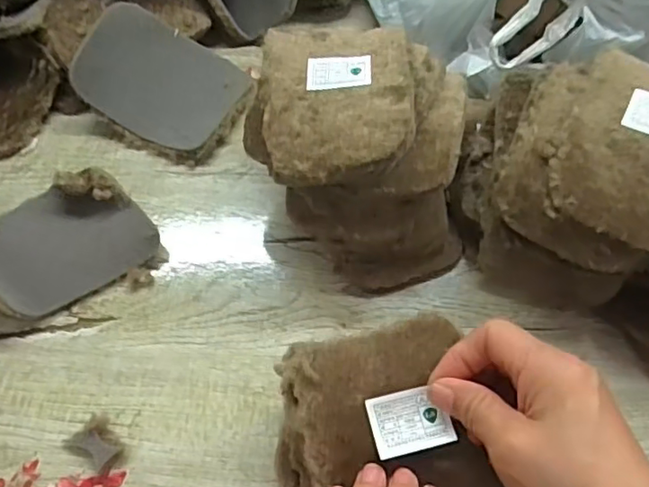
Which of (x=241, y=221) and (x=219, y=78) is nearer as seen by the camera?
(x=241, y=221)

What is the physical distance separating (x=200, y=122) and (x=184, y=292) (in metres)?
0.149

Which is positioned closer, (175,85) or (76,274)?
(76,274)

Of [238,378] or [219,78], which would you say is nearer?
[238,378]

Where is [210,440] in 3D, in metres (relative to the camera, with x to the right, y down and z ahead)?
(-0.067, 0.117, 0.348)

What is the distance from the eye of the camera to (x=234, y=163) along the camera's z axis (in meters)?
0.452

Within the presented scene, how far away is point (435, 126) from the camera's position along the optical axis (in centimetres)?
37.9

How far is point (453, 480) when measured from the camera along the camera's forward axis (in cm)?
29.2

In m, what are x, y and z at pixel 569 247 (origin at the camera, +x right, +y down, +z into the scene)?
(0.142, 0.002, 0.340)

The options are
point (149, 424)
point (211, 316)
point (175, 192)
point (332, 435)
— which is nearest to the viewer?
point (332, 435)

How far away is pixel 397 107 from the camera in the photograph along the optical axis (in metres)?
0.340

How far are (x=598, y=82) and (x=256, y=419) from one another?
29.1 cm

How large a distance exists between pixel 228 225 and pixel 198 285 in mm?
52

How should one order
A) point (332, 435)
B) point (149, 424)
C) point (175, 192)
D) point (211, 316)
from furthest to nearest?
point (175, 192)
point (211, 316)
point (149, 424)
point (332, 435)

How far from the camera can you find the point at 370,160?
32.9cm

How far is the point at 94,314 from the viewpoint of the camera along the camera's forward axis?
0.389 m

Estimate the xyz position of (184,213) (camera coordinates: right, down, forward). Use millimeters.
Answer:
(-102, -22, 428)

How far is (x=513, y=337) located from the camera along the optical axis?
0.913 feet

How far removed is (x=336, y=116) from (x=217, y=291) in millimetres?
144

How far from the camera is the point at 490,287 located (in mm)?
403

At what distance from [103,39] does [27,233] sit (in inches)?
6.26

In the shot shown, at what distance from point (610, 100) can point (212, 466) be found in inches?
12.57

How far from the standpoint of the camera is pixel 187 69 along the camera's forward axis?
1.548ft
